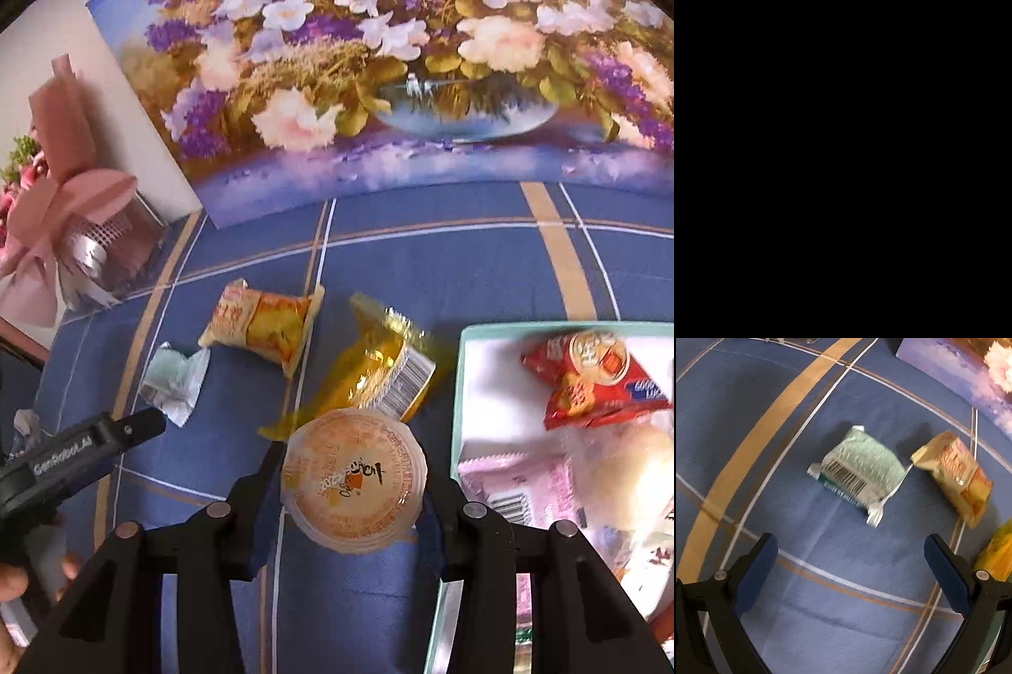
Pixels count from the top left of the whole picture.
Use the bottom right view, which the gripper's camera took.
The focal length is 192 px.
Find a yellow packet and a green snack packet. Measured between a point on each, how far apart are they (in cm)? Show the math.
Yellow packet: pixel (1003, 549), depth ≈ 14.8 cm
Green snack packet: pixel (863, 470), depth ≈ 14.9 cm
Offset in the image plane ≈ 17.5 cm
Depth offset = 14.9 − 14.8 = 0.1 cm
Straight-line distance = √(offset in the image plane² + depth offset²) = √(17.5² + 0.1²) = 17.5 cm
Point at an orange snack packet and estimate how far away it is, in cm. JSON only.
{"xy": [957, 474], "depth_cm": 16.0}
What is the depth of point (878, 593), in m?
0.148
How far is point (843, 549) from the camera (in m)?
0.154
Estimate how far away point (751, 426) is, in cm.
16.9
